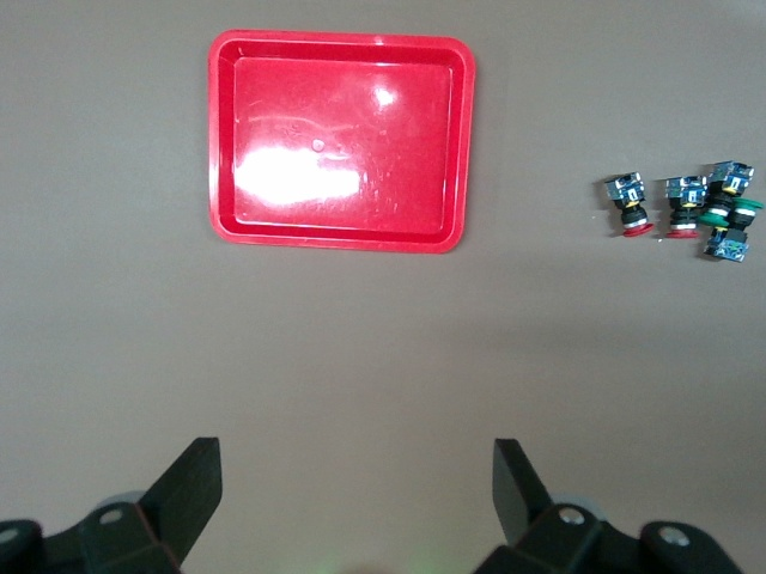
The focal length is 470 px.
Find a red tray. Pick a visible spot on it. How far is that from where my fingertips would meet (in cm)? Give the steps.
Where the fingertips would meet: at (357, 467), depth ≈ 16.4 cm
Red tray: at (341, 130), depth ≈ 61.0 cm
Ahead = object depth − fingertip depth = 61.0 − 16.4 = 44.6 cm
Right of the fingertips ≈ -4.9 cm
Down from the fingertips ≈ -27.5 cm
Straight-line distance = √(ahead² + right² + down²) = √(44.6² + (-4.9)² + (-27.5)²) = 52.6 cm
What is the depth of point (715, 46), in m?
0.576
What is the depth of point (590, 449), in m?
0.669
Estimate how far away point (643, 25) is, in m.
0.575
